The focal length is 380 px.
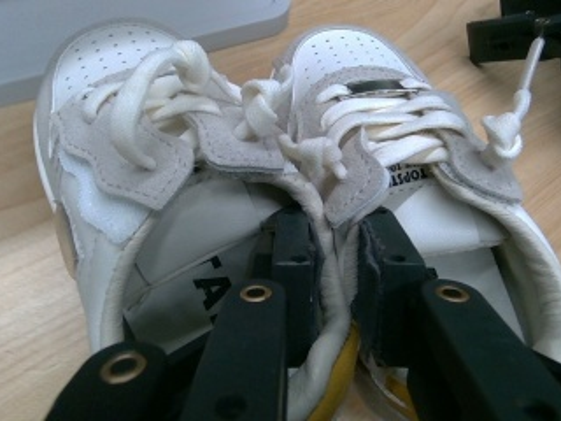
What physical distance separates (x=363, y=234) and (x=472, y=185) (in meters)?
0.032

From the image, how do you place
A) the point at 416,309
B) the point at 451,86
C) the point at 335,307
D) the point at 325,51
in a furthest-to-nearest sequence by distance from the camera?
the point at 451,86 → the point at 325,51 → the point at 335,307 → the point at 416,309

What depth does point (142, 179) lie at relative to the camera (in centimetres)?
8.7

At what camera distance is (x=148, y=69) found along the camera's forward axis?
0.089 m

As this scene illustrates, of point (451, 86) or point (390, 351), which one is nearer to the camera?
point (390, 351)

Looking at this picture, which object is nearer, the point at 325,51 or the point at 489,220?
the point at 489,220

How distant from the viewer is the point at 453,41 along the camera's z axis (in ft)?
0.828

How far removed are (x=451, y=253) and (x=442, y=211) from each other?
1.2cm

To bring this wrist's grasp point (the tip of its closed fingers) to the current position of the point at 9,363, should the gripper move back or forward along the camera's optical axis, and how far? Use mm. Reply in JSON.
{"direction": "forward", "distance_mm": 30}

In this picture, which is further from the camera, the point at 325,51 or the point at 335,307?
the point at 325,51

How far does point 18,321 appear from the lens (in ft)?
0.489

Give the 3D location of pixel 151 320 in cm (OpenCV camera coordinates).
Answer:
(-3.3, 2.8, 9.9)

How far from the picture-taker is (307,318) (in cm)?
7.8

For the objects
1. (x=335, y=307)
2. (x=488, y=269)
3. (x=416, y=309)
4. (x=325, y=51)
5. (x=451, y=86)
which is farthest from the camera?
(x=451, y=86)

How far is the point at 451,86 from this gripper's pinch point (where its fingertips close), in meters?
0.174

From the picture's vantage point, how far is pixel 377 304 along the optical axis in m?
0.077

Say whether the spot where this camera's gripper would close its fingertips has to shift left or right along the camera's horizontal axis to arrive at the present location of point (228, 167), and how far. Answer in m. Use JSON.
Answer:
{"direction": "left", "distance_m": 0.026}

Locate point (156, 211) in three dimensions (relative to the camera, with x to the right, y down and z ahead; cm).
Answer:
(-2.8, 0.0, 8.6)

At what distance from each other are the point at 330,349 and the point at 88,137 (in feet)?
0.251

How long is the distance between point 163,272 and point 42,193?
0.110m

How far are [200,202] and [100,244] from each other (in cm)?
2.5

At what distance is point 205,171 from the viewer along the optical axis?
96 millimetres

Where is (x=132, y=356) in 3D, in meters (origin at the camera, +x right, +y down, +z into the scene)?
(-0.023, 0.022, 0.059)

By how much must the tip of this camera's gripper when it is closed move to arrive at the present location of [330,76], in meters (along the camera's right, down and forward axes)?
(0.003, -0.054, 0.017)

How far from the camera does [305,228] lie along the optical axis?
91mm

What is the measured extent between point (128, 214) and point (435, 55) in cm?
23.1

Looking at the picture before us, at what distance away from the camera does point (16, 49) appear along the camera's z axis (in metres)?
0.193
